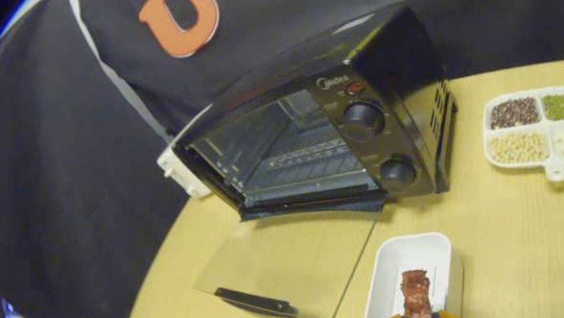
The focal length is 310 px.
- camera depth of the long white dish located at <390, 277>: 0.243 m.
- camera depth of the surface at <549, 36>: 0.389 m.
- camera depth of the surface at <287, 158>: 0.530 m.
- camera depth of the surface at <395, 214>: 0.338 m.
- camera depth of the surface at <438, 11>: 0.484 m.
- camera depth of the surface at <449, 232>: 0.269 m.
